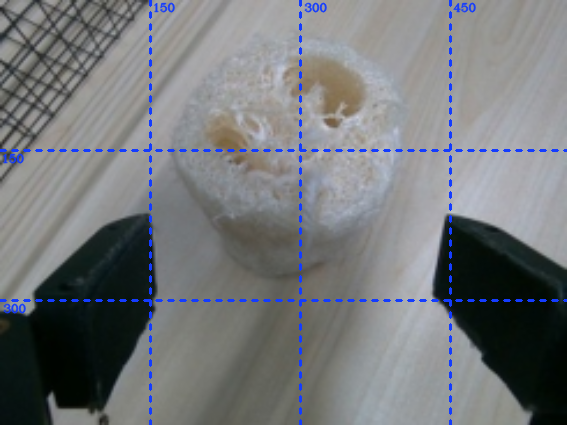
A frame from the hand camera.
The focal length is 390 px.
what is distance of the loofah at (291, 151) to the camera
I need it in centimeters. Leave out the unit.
9.5
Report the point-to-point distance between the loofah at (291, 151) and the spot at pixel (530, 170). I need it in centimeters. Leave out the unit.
14.6
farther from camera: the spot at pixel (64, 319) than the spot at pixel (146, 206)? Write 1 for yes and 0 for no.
0
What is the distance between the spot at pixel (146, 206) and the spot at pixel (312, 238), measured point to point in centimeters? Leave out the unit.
10.7
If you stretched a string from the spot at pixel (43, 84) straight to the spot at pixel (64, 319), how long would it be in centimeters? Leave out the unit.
16.9
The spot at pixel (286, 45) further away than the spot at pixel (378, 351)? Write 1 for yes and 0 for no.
0
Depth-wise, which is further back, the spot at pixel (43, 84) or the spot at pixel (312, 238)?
spot at pixel (43, 84)
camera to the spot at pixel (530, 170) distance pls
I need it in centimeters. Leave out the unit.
18.6
